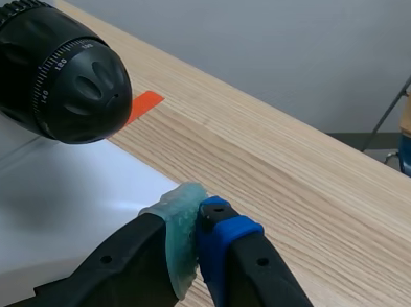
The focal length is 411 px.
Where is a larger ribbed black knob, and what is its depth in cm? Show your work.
Pixel: (25, 44)
Endpoints: (22, 125), (83, 25)
Span in the image = sqrt((83 - 22)**2 + (125 - 25)**2) = 117 px
True span ~ 5.1 cm
Distance = focal length * true span / span in the image = 411 * 5.1 / 117 = 17.9 cm
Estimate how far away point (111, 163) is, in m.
0.251
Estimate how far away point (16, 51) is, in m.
0.166
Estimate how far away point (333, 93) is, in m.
1.263
